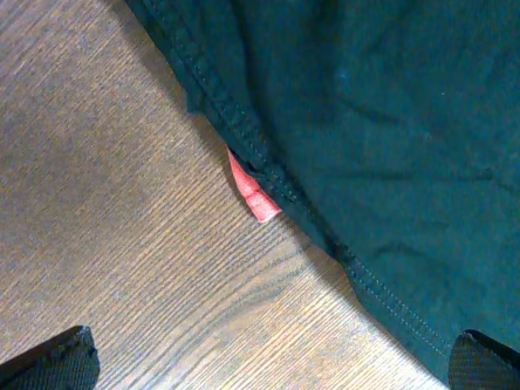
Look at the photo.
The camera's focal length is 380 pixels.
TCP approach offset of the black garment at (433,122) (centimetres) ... 13.2
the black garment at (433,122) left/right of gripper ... right
